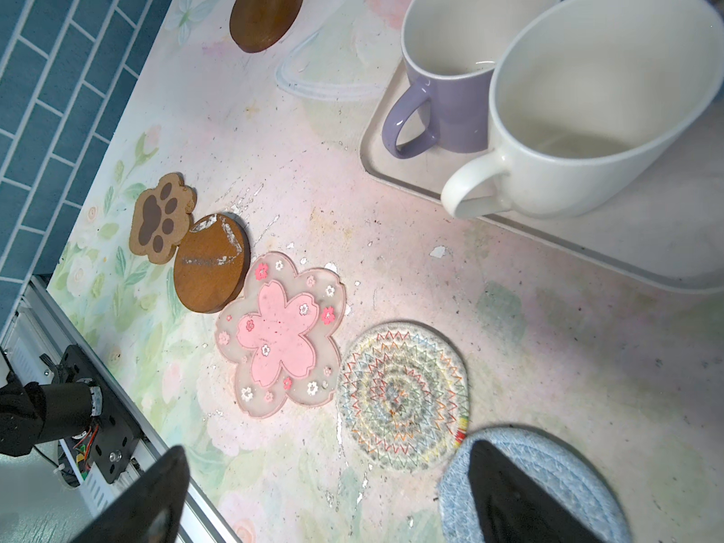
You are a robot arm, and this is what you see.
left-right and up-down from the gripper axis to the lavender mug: Right: 8.3 cm, up: 9.9 cm
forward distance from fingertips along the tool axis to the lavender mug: 16.0 cm
